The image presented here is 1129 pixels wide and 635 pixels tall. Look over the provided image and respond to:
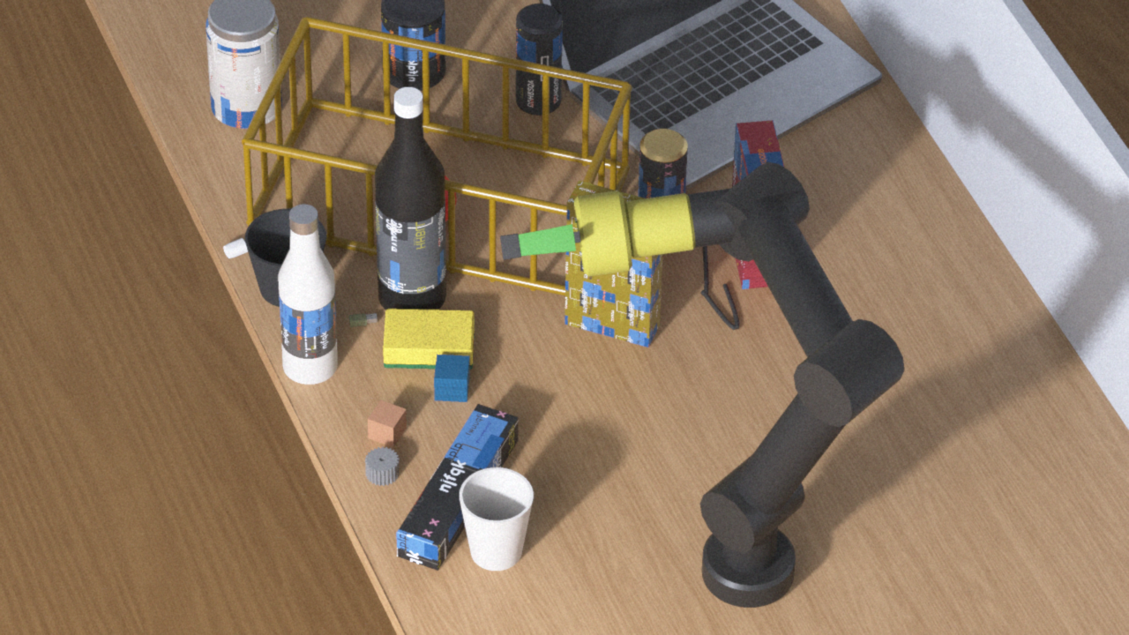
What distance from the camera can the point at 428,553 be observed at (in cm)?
453.5

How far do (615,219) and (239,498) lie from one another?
1.364 meters

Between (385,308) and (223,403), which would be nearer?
(385,308)

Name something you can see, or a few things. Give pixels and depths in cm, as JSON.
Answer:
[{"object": "cup", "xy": [496, 516], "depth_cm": 456.9}]

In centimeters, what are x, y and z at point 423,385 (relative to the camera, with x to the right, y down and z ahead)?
(-15.3, 7.5, 473.3)

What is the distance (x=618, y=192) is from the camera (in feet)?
14.854

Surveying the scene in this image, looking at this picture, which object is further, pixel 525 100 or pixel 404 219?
pixel 525 100

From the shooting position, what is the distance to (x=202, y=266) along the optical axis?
19.772 ft

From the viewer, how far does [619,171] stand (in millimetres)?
4951

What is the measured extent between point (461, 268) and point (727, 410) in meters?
0.355

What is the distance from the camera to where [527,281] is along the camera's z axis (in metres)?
4.828

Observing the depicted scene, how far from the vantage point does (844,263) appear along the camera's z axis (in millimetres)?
4871

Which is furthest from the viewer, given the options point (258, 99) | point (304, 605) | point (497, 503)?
point (304, 605)

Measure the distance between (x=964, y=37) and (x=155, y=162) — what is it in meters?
1.682

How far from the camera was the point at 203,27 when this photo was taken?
5131 millimetres

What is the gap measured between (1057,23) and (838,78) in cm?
140.2

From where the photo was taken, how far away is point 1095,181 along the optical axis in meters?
4.602

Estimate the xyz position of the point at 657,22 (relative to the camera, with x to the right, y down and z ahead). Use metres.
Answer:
(0.109, -0.346, 5.097)
